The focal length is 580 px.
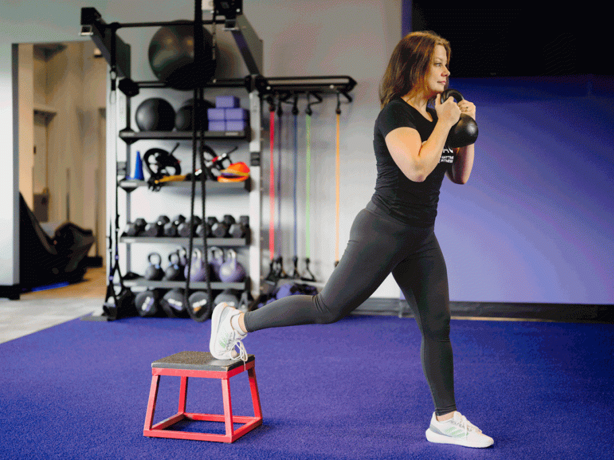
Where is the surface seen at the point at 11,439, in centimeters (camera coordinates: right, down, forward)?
(-107, 76, 207)

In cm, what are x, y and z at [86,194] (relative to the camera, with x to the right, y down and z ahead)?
(-361, -57, 938)

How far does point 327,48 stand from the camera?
5332mm

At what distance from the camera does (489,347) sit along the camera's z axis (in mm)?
3826

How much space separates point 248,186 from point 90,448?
3226mm

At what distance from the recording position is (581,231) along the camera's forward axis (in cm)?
494

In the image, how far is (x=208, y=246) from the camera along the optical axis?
5.24m

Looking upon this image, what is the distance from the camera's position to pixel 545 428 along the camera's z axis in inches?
89.2

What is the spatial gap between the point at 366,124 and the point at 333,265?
1326 millimetres

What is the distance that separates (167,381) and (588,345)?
9.13 ft

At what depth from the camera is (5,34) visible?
573cm

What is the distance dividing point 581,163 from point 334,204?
214 cm

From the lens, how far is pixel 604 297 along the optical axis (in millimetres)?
4912

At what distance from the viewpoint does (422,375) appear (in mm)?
3063

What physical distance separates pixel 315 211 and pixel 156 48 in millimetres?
2023

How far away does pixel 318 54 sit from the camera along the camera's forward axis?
535 centimetres

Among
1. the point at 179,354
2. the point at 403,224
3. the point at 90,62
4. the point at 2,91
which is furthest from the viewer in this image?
the point at 90,62

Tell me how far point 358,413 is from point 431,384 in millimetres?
481

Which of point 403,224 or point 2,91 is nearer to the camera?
point 403,224

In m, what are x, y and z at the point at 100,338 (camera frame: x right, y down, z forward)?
(-1.44, 0.75, 3.99)

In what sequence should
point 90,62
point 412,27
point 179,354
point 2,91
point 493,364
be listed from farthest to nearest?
point 90,62, point 2,91, point 412,27, point 493,364, point 179,354

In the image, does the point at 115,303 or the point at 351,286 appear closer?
the point at 351,286

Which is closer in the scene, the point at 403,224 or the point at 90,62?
the point at 403,224
